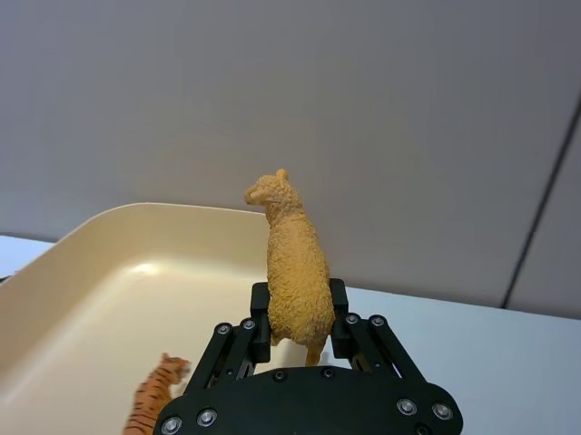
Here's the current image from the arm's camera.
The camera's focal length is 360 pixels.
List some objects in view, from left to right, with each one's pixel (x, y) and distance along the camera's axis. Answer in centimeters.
1. beige plastic bin: [83, 324]; 35.2 cm
2. orange toy tiger: [152, 394]; 24.2 cm

